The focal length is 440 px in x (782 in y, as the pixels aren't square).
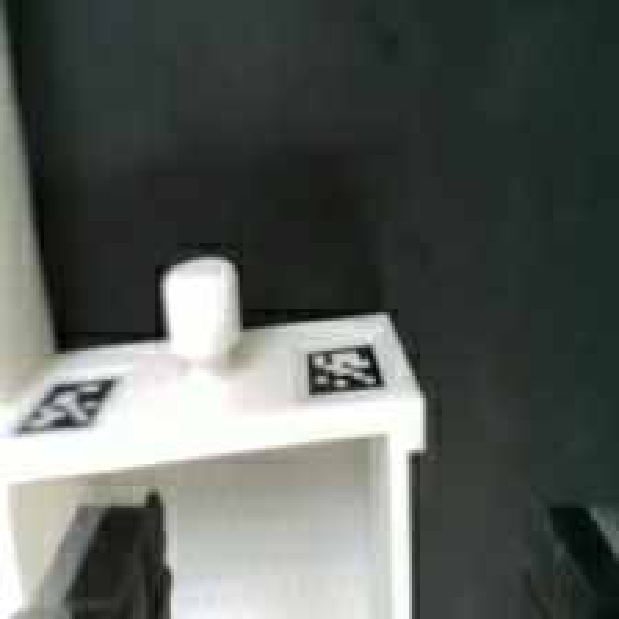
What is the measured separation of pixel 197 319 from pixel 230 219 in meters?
0.031

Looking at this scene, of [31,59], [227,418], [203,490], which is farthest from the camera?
[203,490]

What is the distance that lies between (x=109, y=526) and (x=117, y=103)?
8.2 cm

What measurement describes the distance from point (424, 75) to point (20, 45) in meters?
0.120

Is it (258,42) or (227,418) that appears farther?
(258,42)

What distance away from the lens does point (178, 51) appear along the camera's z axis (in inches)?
5.13

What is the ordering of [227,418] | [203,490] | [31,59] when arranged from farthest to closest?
[203,490], [31,59], [227,418]

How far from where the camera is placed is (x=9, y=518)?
0.401 ft

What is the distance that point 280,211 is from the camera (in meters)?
0.140

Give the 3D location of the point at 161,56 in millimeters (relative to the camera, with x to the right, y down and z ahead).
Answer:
(-45, -42, 130)

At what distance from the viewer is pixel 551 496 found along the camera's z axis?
0.163 metres

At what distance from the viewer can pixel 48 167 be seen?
135 mm

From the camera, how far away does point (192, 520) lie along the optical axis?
0.154 meters

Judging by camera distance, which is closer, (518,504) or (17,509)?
(17,509)

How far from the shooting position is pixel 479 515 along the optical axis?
163 millimetres

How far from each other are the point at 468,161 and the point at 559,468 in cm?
7.5

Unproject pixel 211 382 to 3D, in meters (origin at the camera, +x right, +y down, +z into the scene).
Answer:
(-0.028, 0.012, 0.119)

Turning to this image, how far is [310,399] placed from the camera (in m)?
0.110

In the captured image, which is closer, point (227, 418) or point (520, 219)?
point (227, 418)

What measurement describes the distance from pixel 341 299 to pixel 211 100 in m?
0.054

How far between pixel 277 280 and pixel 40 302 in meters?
0.075

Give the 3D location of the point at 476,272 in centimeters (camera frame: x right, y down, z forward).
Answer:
(5.4, -0.6, 14.6)

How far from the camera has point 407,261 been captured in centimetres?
14.5
